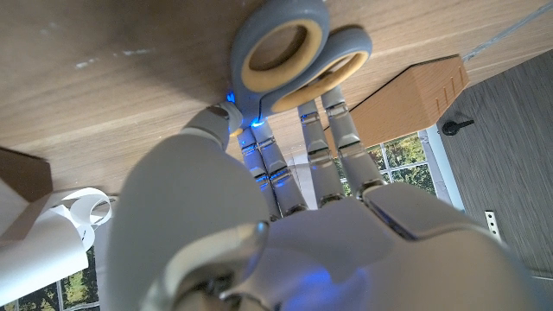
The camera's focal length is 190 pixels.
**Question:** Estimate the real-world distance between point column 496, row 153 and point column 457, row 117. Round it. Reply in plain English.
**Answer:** It's about 0.3 m.

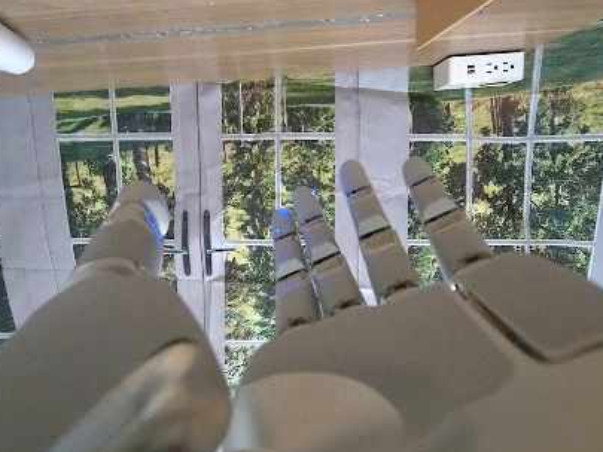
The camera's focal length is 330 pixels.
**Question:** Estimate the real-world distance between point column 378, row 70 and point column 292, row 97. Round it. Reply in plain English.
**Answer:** It's about 0.2 m.

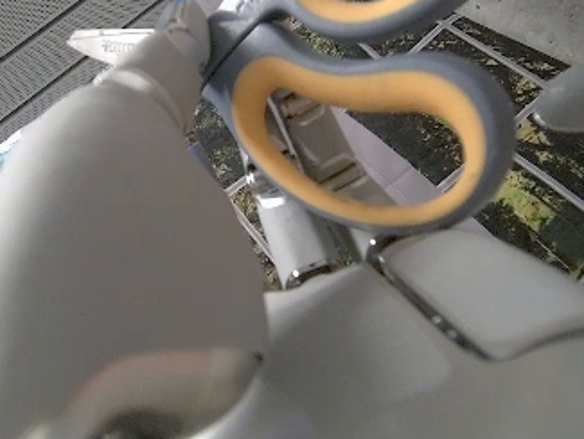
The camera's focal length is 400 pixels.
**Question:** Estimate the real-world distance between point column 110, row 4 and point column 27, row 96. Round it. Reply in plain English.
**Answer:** It's about 0.4 m.

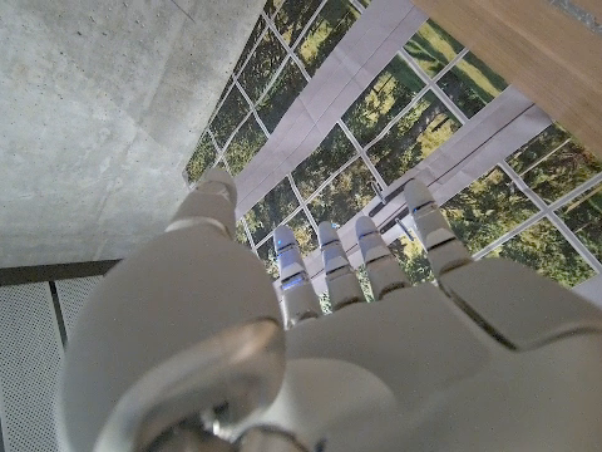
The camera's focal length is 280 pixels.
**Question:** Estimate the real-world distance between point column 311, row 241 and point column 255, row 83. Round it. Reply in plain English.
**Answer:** It's about 0.5 m.

